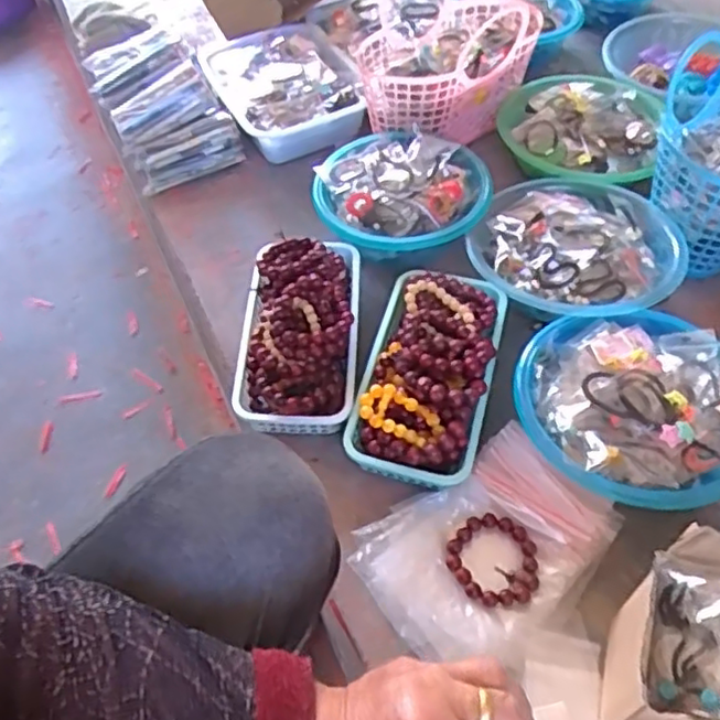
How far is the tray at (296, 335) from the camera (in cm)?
79.8
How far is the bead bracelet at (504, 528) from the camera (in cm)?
65.4
